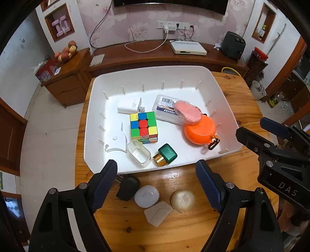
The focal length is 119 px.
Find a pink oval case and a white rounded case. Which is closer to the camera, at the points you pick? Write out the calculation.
Pink oval case: at (187, 111), depth ≈ 25.4 cm
White rounded case: at (146, 196), depth ≈ 21.3 cm
Compare the depths: 21.3 < 25.4
Answer: white rounded case
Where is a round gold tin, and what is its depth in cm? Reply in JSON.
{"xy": [182, 199], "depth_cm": 21.2}
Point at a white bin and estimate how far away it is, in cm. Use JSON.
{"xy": [220, 93], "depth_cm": 24.7}
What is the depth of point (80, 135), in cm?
28.5
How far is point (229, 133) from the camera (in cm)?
23.5
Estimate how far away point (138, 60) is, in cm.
85.8
